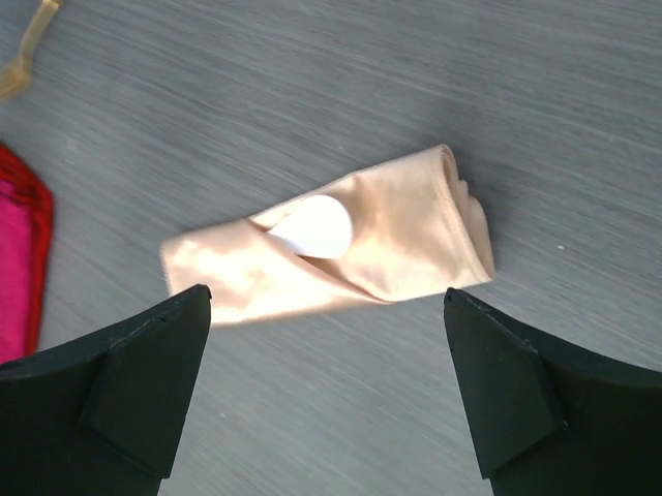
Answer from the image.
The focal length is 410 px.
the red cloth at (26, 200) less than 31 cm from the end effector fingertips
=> no
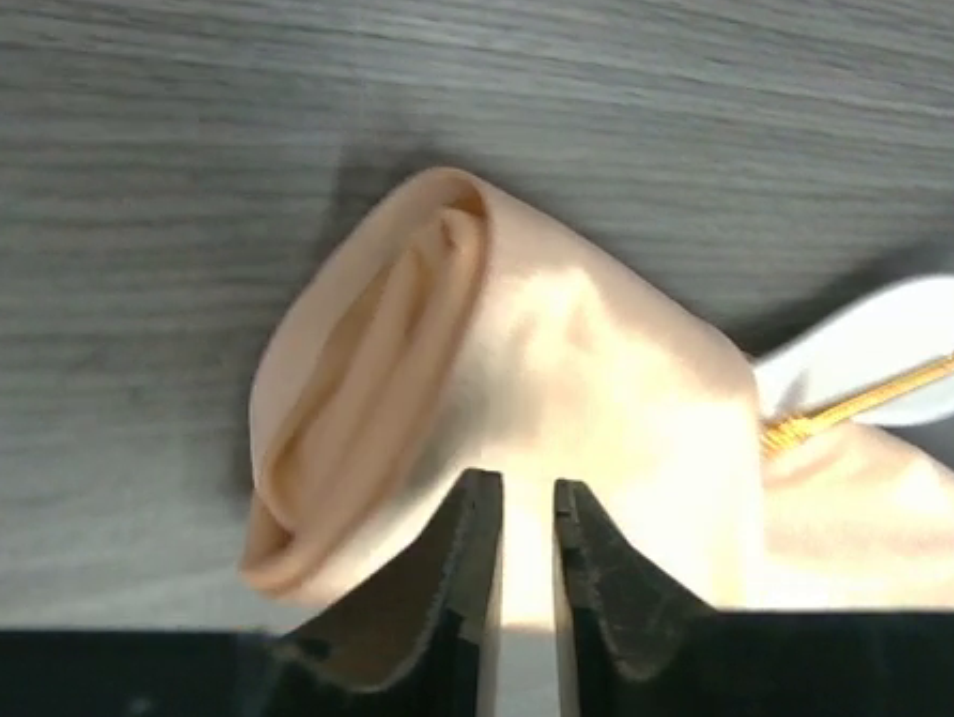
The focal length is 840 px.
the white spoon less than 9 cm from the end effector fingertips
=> no
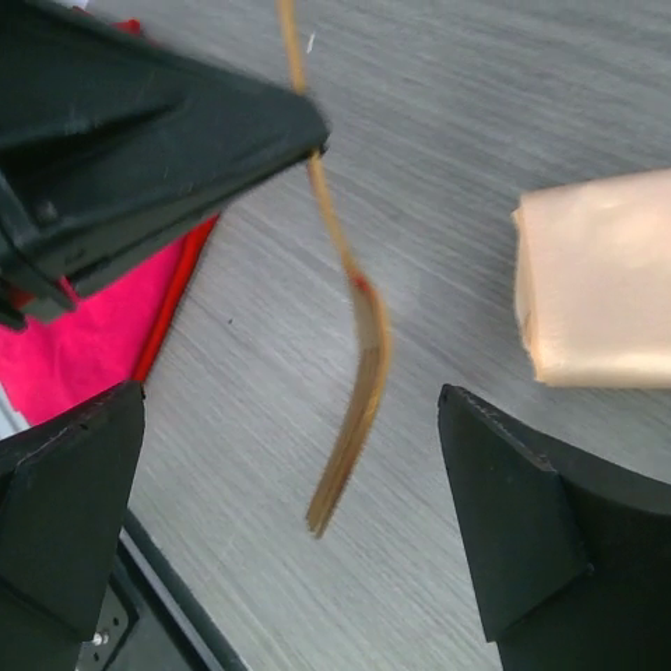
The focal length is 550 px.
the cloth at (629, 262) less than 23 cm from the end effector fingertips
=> yes
